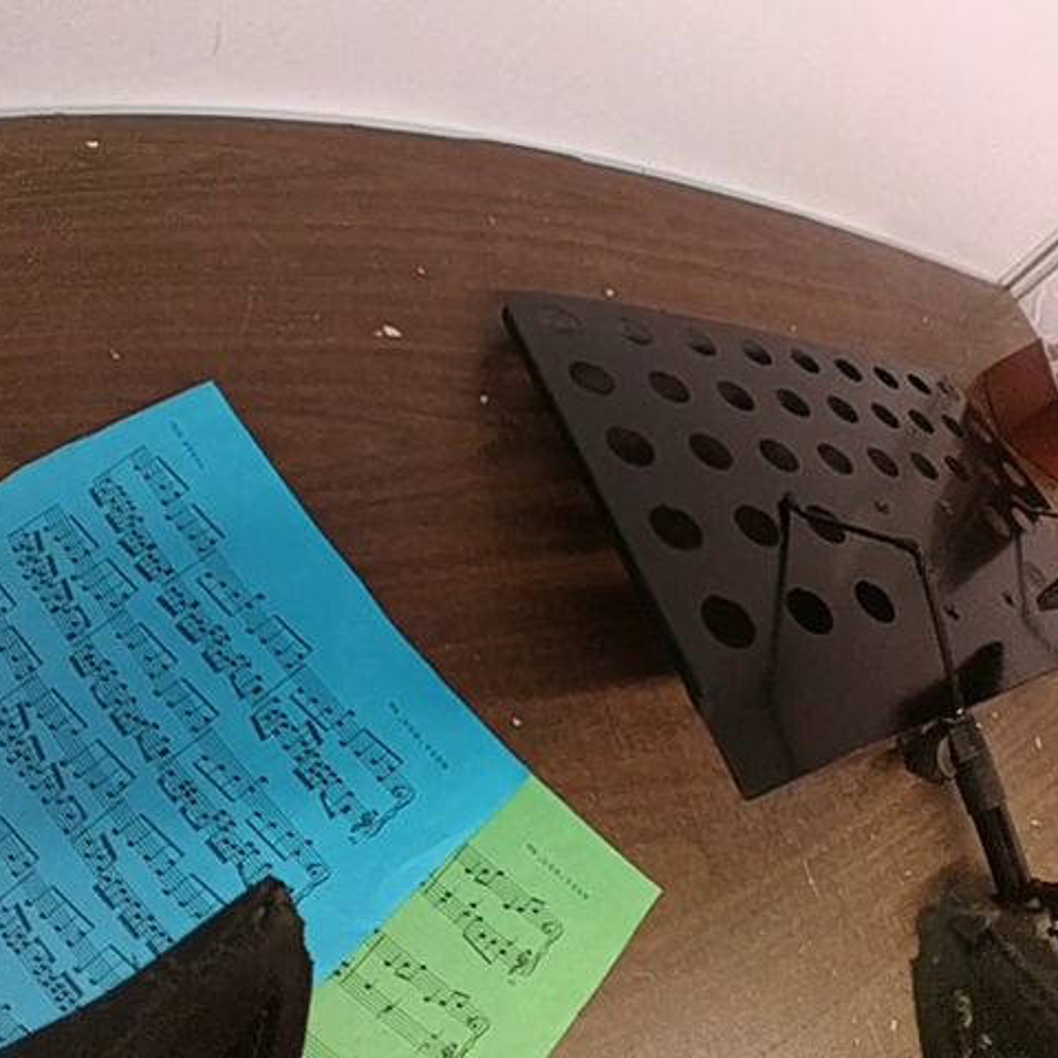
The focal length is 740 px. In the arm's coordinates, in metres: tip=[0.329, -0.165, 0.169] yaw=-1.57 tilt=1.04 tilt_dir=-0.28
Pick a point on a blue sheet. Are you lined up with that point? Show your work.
Blue sheet: pixel (126, 662)
Spot straight below the gripper: (405, 939)
Offset right in the picture ≈ -0.108 m
Offset up in the picture ≈ 0.074 m
Picture right, in the arm's axes = (cos(yaw), sin(yaw)) = (cos(-1.57), sin(-1.57)) = (0.001, -1.000)
Picture up, in the arm's axes = (-sin(yaw), cos(yaw)) = (1.000, 0.001)
Move = offset right × picture right + offset up × picture up = -0.108 × (0.001, -1.000) + 0.074 × (1.000, 0.001) = (0.074, 0.108) m
New position = tip + move = (0.329, -0.165) + (0.074, 0.108) = (0.403, -0.057) m
Distance to move = √(0.074² + 0.108²) = 0.131 m
Lined up (within 0.02 m)? 0.131 ≥ 0.02, so no
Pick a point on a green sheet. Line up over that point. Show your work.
Green sheet: pixel (490, 935)
Spot straight below the gripper: (405, 939)
Offset right in the picture ≈ 0.030 m
Offset up in the picture ≈ 0.004 m
Picture right, in the arm's axes = (cos(yaw), sin(yaw)) = (cos(-1.57), sin(-1.57)) = (0.001, -1.000)
Picture up, in the arm's axes = (-sin(yaw), cos(yaw)) = (1.000, 0.001)
Move = offset right × picture right + offset up × picture up = 0.030 × (0.001, -1.000) + 0.004 × (1.000, 0.001) = (0.004, -0.030) m
New position = tip + move = (0.329, -0.165) + (0.004, -0.030) = (0.333, -0.195) m
Distance to move = √(0.004² + (-0.030)²) = 0.030 m
Lined up before moving (within 0.02 m)? 0.030 ≥ 0.02, so no
